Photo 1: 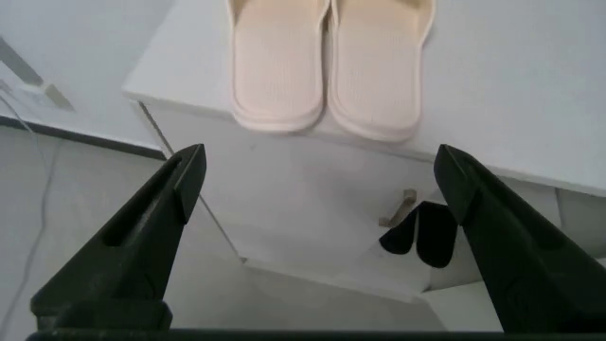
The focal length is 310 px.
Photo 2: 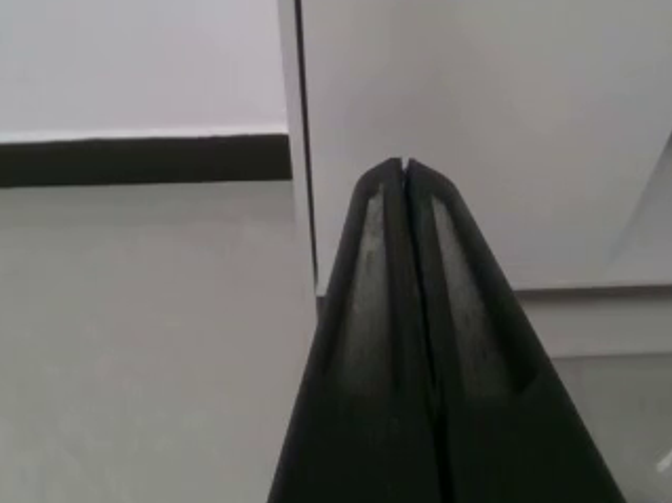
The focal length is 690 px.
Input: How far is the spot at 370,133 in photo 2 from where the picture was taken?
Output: 38 centimetres.
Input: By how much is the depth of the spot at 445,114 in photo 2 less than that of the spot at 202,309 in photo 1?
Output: 42 centimetres.
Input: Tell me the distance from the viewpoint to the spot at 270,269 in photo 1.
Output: 82 centimetres.
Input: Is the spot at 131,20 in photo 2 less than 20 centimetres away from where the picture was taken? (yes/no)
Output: No.
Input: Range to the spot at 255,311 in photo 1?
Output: 79 centimetres.
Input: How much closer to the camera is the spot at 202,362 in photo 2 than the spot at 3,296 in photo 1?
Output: 19 centimetres.
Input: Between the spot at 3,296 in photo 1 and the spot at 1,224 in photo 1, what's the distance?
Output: 21 centimetres.
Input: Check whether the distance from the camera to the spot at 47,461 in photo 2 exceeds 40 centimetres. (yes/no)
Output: Yes.
